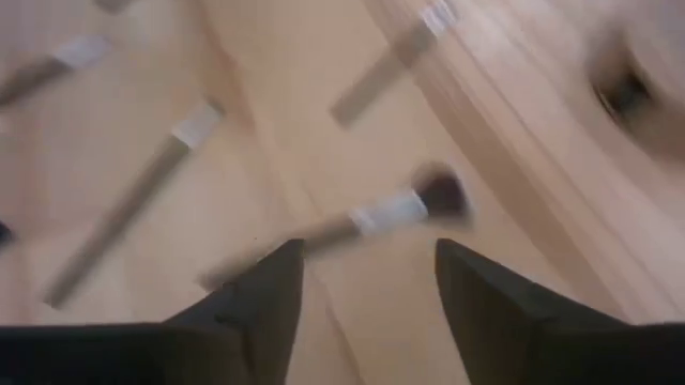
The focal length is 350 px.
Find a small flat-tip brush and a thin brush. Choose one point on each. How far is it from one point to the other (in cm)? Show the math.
Small flat-tip brush: pixel (436, 199), depth ≈ 20.6 cm
Thin brush: pixel (194, 129), depth ≈ 21.7 cm
Difference across the image ≈ 15.4 cm
Depth difference = 21.7 − 20.6 = 1.1 cm
Straight-line distance = √(difference across the image² + depth difference²) = √(15.4² + 1.1²) = 15.4 cm
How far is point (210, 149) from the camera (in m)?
0.213
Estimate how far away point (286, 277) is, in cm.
8.0
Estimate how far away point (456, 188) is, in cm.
21.0
